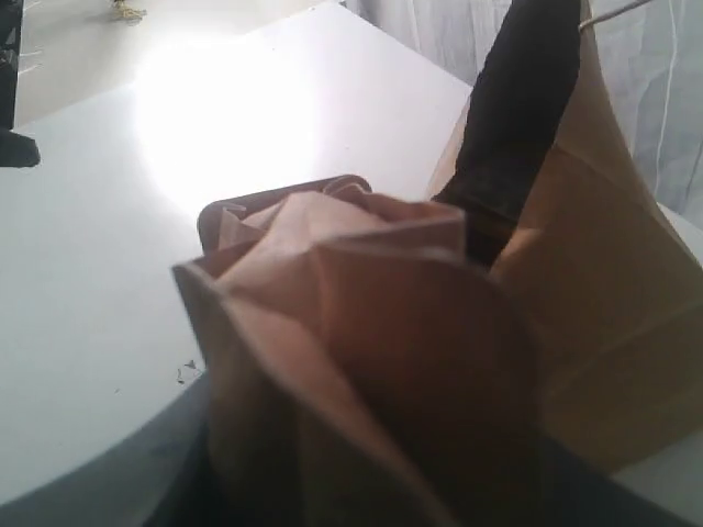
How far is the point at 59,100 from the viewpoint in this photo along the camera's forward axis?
1.069 meters

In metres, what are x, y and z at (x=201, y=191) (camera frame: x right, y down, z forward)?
(-0.196, -0.064, 0.713)

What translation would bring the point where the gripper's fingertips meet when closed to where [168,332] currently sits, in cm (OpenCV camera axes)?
(-18.4, 6.2, 43.2)

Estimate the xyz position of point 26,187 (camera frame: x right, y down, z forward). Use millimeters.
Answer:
(-508, -83, 859)

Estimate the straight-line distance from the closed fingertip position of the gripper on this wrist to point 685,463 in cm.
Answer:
33.4

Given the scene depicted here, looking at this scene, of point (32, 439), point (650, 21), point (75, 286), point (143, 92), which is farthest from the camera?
point (143, 92)

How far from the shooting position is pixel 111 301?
0.611 meters

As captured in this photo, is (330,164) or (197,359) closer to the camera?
(197,359)

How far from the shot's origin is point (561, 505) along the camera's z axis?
0.213 ft

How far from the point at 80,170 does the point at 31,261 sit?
19.9 cm

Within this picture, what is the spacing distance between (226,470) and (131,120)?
37.69 inches

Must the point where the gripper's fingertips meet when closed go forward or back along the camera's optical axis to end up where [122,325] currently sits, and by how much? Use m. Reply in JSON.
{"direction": "forward", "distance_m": 0.457}

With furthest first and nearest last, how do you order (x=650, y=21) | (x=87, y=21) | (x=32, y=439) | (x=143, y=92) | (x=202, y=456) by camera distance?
1. (x=87, y=21)
2. (x=143, y=92)
3. (x=650, y=21)
4. (x=32, y=439)
5. (x=202, y=456)

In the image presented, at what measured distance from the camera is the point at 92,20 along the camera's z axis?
54.21 inches

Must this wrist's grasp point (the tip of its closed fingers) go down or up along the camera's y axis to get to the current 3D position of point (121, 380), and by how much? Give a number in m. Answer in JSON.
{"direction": "down", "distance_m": 0.103}

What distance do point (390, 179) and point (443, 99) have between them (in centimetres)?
16.6

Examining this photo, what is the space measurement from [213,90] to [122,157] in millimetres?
193

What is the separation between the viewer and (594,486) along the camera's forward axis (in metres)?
0.071

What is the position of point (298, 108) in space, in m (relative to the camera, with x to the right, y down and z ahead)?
(-0.077, -0.195, 0.800)

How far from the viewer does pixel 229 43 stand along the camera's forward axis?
3.468 ft

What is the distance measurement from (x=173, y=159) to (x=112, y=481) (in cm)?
78.0

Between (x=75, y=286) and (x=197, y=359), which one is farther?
(x=75, y=286)

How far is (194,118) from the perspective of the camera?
871mm

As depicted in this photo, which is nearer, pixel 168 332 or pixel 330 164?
pixel 168 332

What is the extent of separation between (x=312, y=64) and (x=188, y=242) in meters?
0.404

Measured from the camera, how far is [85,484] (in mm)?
65

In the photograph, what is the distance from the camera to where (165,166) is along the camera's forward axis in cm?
78.7
